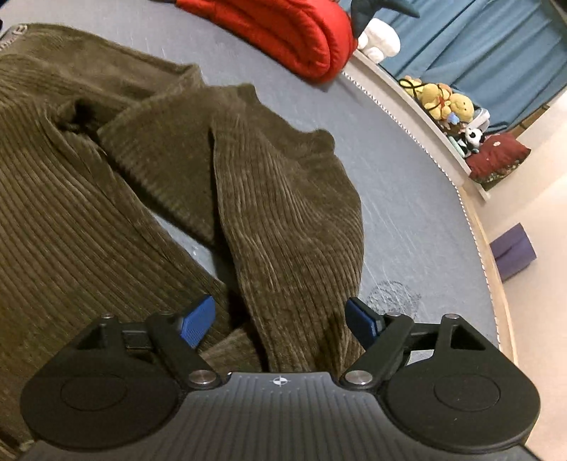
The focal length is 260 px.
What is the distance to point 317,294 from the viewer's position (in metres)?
0.166

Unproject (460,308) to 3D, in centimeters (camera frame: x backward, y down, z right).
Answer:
(-45.4, 14.6, 37.8)

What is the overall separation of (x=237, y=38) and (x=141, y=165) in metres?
0.643

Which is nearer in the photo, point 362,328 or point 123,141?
point 362,328

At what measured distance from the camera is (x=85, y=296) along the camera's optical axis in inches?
5.09

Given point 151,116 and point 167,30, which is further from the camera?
point 167,30

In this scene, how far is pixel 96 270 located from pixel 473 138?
1.547 metres

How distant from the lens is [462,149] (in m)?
1.110

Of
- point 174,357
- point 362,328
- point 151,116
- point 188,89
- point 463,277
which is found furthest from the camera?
point 463,277

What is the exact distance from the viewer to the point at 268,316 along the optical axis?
15.1cm

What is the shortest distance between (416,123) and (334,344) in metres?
1.219

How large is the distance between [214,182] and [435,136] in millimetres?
1205

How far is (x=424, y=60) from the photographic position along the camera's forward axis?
1.220 metres

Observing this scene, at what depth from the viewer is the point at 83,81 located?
0.653 feet

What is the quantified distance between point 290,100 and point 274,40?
26.5cm

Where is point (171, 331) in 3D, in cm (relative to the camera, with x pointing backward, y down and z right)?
(-8.0, 3.1, -3.7)

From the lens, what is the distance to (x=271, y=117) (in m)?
0.367

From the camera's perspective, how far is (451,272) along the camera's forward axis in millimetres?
517

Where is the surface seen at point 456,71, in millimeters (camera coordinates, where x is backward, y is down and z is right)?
(-1173, -1086, 1135)

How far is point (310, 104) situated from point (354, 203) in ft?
1.266

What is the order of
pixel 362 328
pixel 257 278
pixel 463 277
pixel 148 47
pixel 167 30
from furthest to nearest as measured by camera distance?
pixel 463 277 > pixel 167 30 > pixel 148 47 > pixel 257 278 > pixel 362 328

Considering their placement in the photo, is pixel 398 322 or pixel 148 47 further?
pixel 148 47

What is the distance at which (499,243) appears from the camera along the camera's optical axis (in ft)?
2.926
